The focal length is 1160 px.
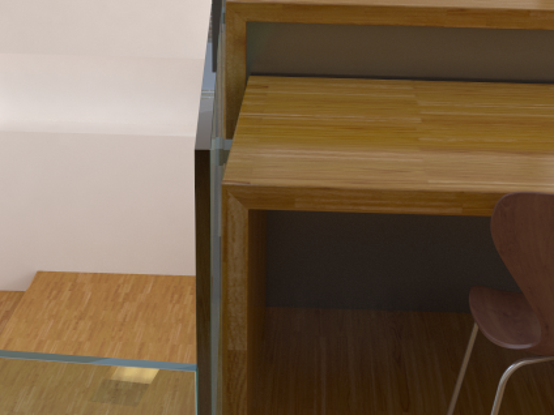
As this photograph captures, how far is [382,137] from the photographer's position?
2.36 m

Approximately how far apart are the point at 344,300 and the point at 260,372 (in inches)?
15.6

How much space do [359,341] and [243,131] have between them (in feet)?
2.30

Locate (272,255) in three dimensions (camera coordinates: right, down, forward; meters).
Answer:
(-0.01, 0.12, 2.94)

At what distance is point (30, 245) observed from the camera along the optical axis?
45.4 feet

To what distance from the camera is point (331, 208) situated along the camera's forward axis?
2.10m

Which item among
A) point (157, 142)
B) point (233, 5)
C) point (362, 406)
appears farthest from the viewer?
point (157, 142)

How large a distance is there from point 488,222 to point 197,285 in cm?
124

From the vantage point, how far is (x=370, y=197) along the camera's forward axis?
209 centimetres

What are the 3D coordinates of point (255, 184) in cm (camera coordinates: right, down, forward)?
(-4, -4, 210)

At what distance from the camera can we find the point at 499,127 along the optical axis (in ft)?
8.02

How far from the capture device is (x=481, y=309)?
2.11 meters

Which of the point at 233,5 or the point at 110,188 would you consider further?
the point at 110,188

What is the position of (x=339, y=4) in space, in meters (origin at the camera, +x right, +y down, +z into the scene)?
(0.15, -0.48, 2.74)

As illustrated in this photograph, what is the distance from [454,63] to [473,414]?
844 mm

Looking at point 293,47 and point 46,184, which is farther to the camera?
point 46,184

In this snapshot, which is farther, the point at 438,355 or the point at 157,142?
the point at 157,142

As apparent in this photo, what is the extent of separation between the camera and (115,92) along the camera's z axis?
44.4ft

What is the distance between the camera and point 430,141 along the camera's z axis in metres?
2.34

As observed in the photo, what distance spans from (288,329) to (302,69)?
0.64 m

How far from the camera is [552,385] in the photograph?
2632 mm

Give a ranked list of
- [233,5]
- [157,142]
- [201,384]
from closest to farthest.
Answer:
[201,384]
[233,5]
[157,142]

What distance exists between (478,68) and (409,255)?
0.50 meters
